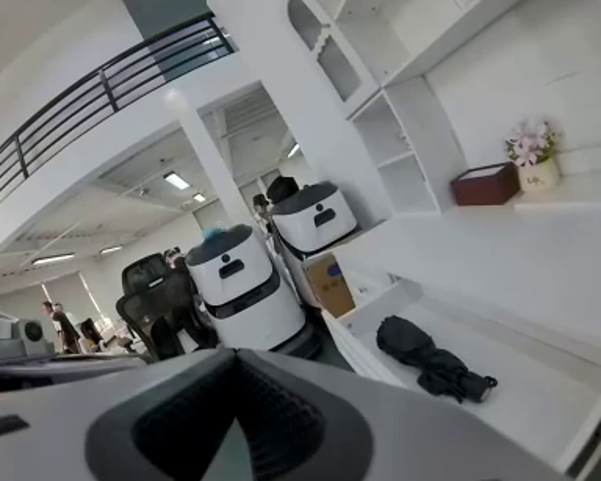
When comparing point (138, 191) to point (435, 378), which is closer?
point (435, 378)

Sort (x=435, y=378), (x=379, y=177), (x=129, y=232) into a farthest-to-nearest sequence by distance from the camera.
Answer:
(x=129, y=232) > (x=379, y=177) > (x=435, y=378)

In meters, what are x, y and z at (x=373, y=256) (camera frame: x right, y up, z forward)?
(0.253, -0.054, 0.834)

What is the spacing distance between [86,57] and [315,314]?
423.9 centimetres

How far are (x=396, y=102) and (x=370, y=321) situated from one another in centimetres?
75.3

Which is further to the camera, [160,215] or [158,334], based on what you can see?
[160,215]

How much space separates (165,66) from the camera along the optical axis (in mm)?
2154

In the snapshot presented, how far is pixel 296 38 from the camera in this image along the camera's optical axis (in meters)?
0.960

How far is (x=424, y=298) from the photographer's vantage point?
0.683 m

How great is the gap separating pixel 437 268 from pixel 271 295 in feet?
3.737

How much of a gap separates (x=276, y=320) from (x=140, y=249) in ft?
14.931

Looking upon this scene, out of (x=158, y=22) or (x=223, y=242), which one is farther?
(x=158, y=22)

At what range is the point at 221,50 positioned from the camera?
2.333 metres

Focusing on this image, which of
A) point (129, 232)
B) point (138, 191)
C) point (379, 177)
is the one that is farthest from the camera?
point (129, 232)

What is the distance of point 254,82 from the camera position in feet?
7.544

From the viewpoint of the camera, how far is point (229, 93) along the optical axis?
223.6cm

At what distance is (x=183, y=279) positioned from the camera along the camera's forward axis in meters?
1.406

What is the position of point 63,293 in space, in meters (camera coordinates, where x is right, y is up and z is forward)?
(-5.329, -1.320, 3.635)

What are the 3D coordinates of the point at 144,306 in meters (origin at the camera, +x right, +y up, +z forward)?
(-0.886, -0.399, 1.150)

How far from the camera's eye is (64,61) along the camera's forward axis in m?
1.703

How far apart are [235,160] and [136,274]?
3.917 m

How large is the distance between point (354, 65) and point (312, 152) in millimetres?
1440

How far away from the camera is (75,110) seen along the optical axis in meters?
1.838
